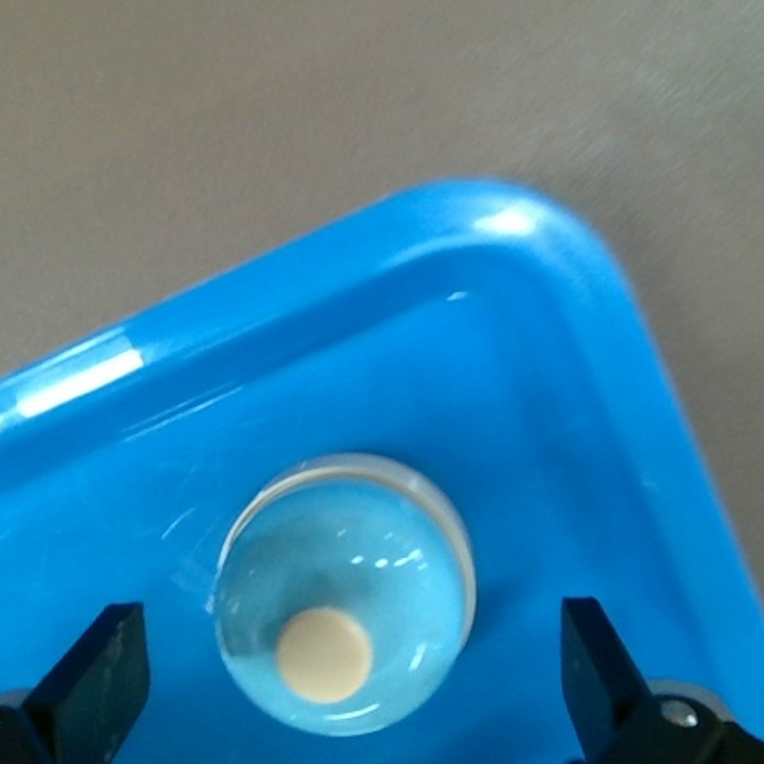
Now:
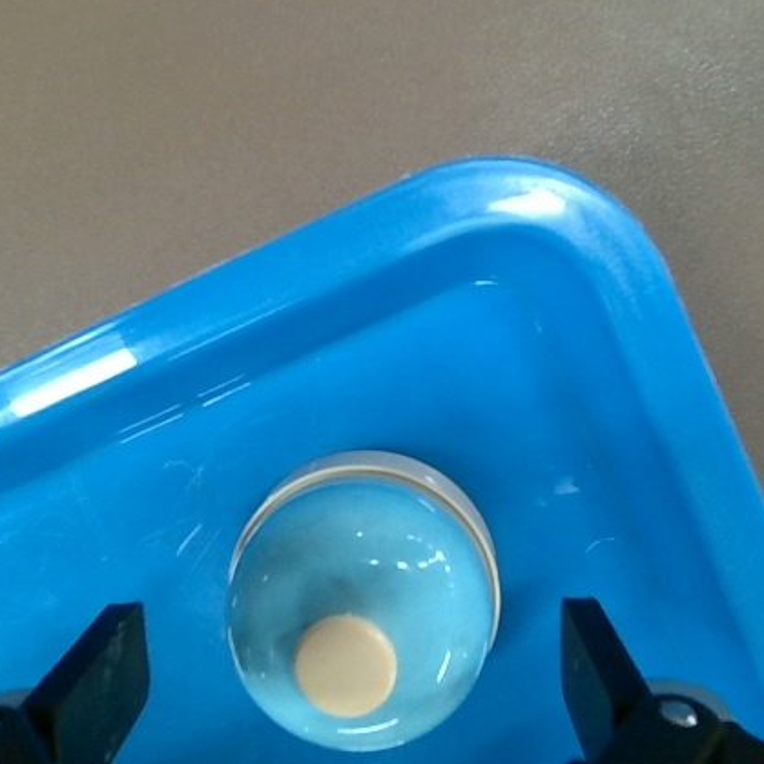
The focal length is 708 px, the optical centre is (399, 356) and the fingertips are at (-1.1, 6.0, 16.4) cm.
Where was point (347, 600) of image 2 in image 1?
[326, 594]
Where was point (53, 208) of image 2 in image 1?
[55, 221]
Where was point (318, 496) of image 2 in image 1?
[301, 497]
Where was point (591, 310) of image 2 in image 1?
[559, 323]
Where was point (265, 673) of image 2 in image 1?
[250, 663]
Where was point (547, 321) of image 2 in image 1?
[520, 334]
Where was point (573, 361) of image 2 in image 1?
[545, 371]
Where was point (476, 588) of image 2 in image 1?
[450, 584]
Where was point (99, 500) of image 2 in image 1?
[100, 497]
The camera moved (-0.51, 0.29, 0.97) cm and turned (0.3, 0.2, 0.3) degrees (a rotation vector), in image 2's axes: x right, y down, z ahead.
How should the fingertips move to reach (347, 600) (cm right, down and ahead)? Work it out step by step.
Match in image 1: (326, 594)
Lens distortion: small
Corrected for the turn = (326, 594) rotated by (-0.3, -0.2, -0.3) degrees = (325, 599)
Parallax in x = 325 - 347 = -22 px
Pixels from centre = 325 - 399 = -74 px
Depth = (focal length × move right - pixels from centre × move ahead) / parallax = (708 × (-0.51) - (-74) × 0.97) / (-22) = (-361.08 - (-71.78)) / (-22) = -289.3 / (-22) = 13.2 cm
Right of the camera = (x - centre x) × depth / focal length = (347 - 399) × 13.2 / 708 = -1.0 cm
Down from the camera = (y - centre y) × depth / focal length = (600 - 356) × 13.2 / 708 = 4.5 cm
Offset = (right, down, depth) - fingertips = (-1.0, 4.5, 13.2) - (-1.1, 6.0, 16.4) = (0.1, -1.5, -3.2) cm
Between the fingers? no
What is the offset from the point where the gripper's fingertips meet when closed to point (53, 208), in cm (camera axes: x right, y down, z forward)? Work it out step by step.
Match in image 1: (55, 221)
Lens distortion: small
Corrected for the turn = (55, 221) rotated by (-0.3, -0.2, -0.3) degrees = (52, 226)
Parallax in y = 226 - 208 = 18 px
Pixels from centre = 226 - 356 = -130 px
Depth = (focal length × move down - pixels from centre × move ahead) / parallax = (708 × 0.29 - (-130) × 0.97) / 18 = (205.32 - (-126.1)) / 18 = 331.42 / 18 = 18.4 cm
Right of the camera = (x - centre x) × depth / focal length = (53 - 399) × 18.4 / 708 = -9.0 cm
Down from the camera = (y - centre y) × depth / focal length = (208 - 356) × 18.4 / 708 = -3.8 cm
Offset = (right, down, depth) - fingertips = (-9.0, -3.8, 18.4) - (-1.1, 6.0, 16.4) = (-7.9, -9.8, 2.0) cm
Between the fingers? no
